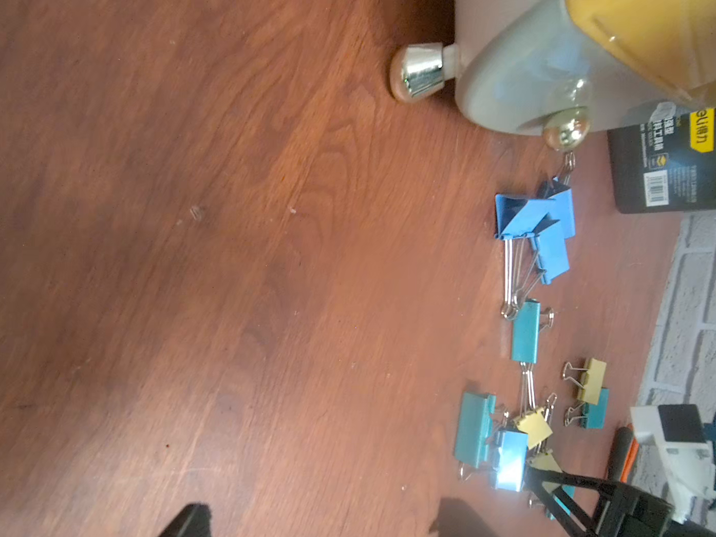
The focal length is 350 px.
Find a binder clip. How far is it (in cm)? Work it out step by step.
Position in the image: (593, 372)
Edge pixels: (577, 399), (586, 359)
Span in pixels = sqrt((586 - 577)^2 + (399 - 359)^2) = 41 px
Real span: about 4.7 cm
Distance from the camera = focal length * real span / span in pixels = 350 * 4.7 / 41 = 40.1 cm
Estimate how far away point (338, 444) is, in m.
0.198
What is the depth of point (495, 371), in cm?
29.2
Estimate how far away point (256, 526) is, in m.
0.171
